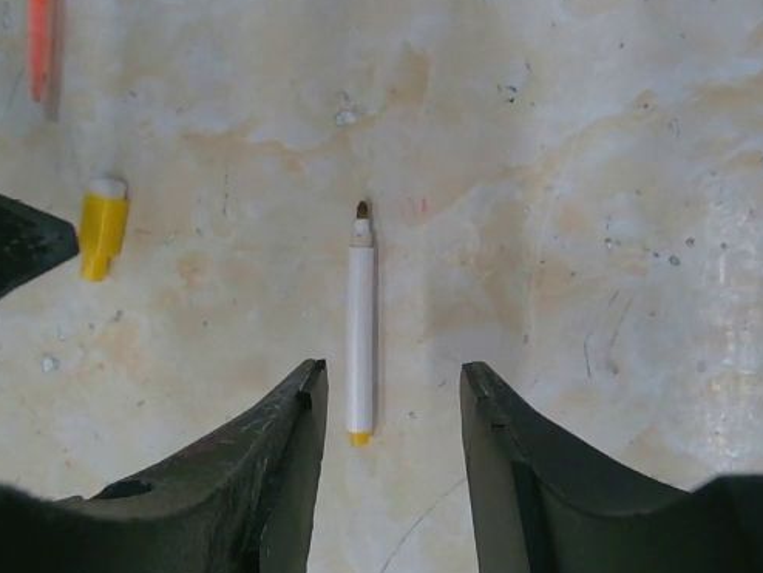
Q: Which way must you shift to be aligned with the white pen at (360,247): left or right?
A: left
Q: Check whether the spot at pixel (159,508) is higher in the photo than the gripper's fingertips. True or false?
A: false
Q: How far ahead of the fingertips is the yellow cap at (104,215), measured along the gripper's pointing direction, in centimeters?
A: 9.3 centimeters
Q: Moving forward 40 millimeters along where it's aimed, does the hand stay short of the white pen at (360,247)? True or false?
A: true
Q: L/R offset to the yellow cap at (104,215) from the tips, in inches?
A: left by 4.6 inches
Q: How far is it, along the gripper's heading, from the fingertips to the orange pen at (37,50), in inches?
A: 5.8 inches
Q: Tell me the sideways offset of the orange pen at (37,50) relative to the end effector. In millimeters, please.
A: left by 145 millimeters
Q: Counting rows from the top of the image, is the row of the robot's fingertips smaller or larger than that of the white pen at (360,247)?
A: larger
